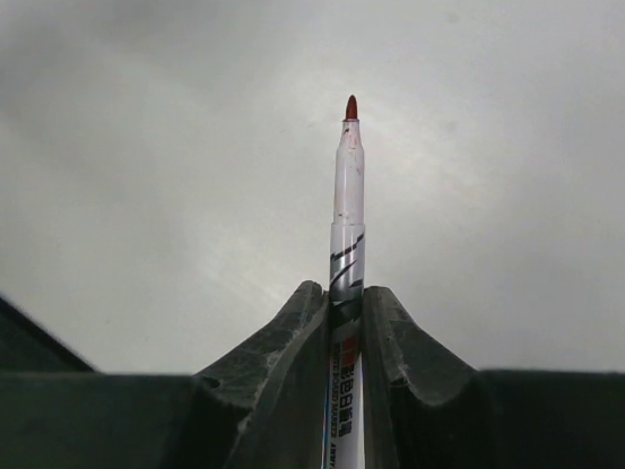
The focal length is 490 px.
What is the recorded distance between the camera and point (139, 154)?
31.9 cm

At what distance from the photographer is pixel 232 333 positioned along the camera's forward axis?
11.93 inches

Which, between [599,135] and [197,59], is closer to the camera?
[599,135]

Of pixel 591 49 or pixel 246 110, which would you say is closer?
pixel 591 49

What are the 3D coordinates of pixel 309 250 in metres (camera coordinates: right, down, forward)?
(-0.001, 0.009, 0.292)

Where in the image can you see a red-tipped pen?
[348,192]

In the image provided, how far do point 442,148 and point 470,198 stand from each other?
0.033m

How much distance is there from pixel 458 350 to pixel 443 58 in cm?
16.7

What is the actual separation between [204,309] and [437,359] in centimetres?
24.1

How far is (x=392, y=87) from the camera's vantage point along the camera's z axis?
11.03 inches

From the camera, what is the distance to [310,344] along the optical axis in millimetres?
97

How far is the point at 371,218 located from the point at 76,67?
218 millimetres

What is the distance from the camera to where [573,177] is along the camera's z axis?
255mm

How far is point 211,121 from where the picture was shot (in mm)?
307

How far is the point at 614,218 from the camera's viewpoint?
0.250 metres

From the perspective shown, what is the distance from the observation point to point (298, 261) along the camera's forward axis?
0.293 m

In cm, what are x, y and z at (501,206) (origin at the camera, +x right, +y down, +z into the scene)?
(10.6, -1.6, 26.5)

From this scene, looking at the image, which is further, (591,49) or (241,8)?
(241,8)
